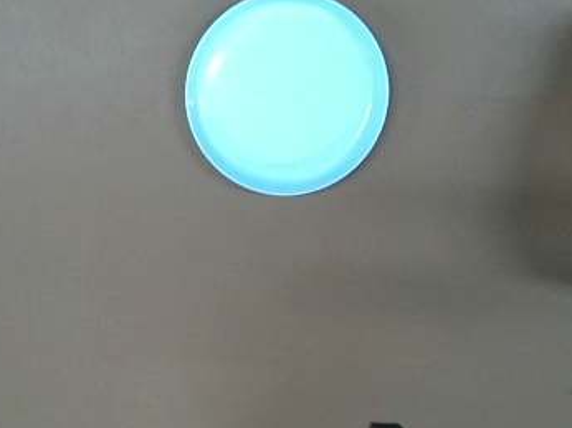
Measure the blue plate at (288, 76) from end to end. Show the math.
Physical size ~ 18.5 cm
Edges: (214, 165), (359, 20)
Apparent size = sqrt((359 - 214)**2 + (165 - 20)**2) = 205 px
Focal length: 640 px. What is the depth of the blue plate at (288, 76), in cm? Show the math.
Distance = focal length * physical size / apparent size = 640 * 18.5 / 205 = 57.8 cm
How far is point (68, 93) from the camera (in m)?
0.618
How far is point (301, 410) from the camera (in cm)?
66.0
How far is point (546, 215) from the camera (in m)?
0.609
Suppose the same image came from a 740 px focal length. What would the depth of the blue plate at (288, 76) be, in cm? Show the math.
Distance = focal length * physical size / apparent size = 740 * 18.5 / 205 = 66.8 cm
